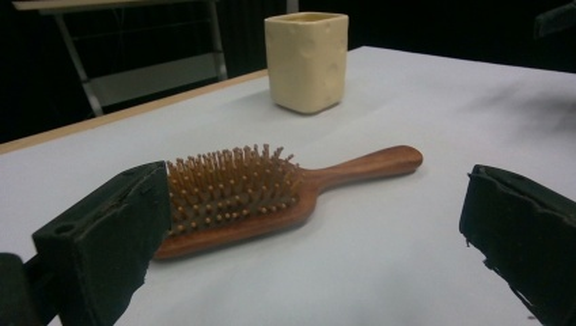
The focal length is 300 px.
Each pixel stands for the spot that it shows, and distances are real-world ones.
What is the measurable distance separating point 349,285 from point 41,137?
465mm

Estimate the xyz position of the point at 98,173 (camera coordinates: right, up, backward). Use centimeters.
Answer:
(-18.9, -1.0, -29.3)

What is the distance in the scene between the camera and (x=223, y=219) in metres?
0.199

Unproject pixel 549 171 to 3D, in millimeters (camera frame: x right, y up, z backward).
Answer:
(230, -7, -258)

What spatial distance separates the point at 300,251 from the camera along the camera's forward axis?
0.198 metres

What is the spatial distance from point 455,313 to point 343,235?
7.8cm

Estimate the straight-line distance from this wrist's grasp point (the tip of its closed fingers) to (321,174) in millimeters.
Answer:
129

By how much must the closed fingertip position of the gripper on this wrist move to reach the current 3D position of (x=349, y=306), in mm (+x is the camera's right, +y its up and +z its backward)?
(25, -73, -51)

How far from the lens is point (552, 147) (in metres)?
0.291

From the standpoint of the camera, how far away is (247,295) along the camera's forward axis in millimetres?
173

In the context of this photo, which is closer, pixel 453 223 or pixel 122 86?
pixel 453 223

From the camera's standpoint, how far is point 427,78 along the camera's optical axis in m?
0.485

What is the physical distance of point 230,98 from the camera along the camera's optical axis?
17.86 inches

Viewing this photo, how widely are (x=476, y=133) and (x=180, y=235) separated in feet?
1.034

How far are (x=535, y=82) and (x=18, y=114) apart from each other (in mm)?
1861

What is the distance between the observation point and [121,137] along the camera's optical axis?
35.7 centimetres

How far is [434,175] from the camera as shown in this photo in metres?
0.261

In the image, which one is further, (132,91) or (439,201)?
(132,91)

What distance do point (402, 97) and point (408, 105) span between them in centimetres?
3.1

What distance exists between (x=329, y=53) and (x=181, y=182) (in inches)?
9.37

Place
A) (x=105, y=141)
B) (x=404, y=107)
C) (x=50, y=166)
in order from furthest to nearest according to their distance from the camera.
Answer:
(x=404, y=107) → (x=105, y=141) → (x=50, y=166)

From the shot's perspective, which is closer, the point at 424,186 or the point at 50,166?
the point at 424,186

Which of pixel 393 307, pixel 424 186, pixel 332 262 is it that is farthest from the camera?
pixel 424 186

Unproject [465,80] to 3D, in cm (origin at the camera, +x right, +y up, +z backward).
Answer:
(28.2, 13.2, -46.7)

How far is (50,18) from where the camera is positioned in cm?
128.8

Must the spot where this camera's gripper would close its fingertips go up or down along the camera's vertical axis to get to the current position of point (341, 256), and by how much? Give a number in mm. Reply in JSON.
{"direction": "down", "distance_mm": 54}

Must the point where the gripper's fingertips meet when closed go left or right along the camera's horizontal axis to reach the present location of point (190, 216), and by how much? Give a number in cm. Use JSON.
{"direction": "left", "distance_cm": 7.4}
